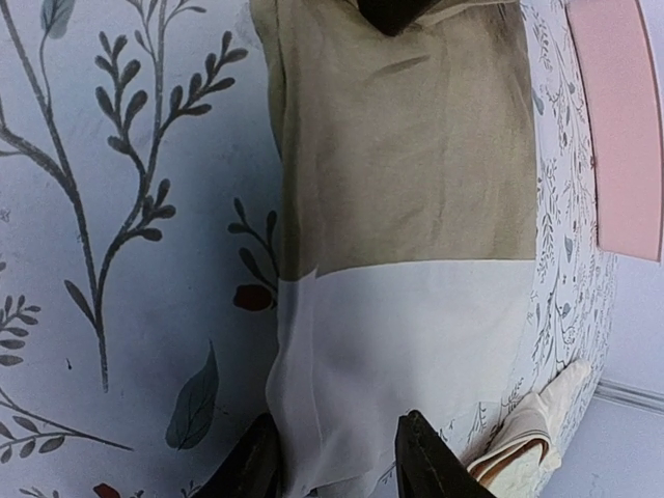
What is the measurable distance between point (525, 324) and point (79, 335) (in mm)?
229

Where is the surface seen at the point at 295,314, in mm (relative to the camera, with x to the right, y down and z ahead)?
(-10, 18, 93)

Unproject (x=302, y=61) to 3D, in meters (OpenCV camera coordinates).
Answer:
(-0.008, -0.050, 0.086)

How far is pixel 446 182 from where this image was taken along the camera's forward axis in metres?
0.125

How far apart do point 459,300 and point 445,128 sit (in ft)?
0.227

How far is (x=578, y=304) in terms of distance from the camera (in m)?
0.300

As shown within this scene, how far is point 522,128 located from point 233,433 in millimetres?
183

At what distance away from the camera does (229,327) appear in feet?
0.279

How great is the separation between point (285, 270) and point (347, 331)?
0.094 feet

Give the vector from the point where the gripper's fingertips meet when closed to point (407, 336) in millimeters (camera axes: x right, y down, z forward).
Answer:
(25, -20, 29)

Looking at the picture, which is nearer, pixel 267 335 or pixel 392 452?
pixel 267 335

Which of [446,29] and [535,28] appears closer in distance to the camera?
[446,29]

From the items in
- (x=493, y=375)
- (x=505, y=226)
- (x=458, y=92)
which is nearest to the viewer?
(x=458, y=92)

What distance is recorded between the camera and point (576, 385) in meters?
0.308

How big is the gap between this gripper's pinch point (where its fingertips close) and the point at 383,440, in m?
0.040

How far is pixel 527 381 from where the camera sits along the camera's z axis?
0.739 feet

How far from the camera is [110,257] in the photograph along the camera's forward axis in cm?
6.6

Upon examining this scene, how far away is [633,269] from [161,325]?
0.702 m

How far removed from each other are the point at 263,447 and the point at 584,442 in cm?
75.0

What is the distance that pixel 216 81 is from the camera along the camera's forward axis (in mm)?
76

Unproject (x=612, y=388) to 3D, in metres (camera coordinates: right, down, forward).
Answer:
(0.606, 0.309, 0.559)

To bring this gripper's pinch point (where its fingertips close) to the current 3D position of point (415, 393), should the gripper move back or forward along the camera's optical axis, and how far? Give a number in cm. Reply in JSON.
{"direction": "forward", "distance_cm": 3.8}

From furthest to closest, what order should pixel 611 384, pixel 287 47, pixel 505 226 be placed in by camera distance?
pixel 611 384, pixel 505 226, pixel 287 47

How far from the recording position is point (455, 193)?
13.0 cm

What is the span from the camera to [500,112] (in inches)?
5.68

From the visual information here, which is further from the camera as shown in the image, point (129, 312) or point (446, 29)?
point (446, 29)

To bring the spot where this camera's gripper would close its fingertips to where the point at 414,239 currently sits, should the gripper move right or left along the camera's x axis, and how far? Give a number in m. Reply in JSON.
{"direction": "right", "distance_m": 0.026}
